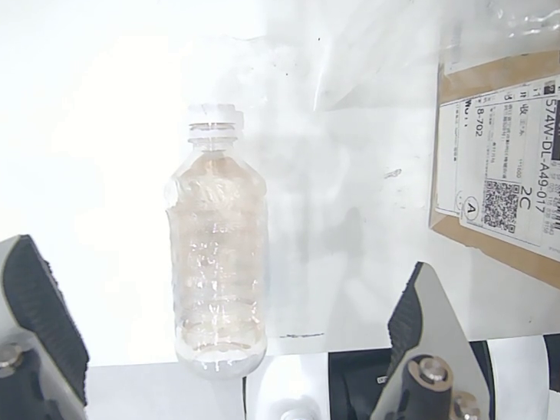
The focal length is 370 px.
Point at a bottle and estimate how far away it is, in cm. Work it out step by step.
Position in the image: (215, 195)
Edges: (171, 242), (264, 240)
Span in pixels = √((264 - 171)² + (242 - 240)²) = 93 px
Actual span ≈ 6.5 cm
Distance = focal length × actual span / span in pixels = 370 × 6.5 / 93 = 25.9 cm
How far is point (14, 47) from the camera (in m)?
0.244
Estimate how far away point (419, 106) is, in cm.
25.8
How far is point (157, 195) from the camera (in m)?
0.276
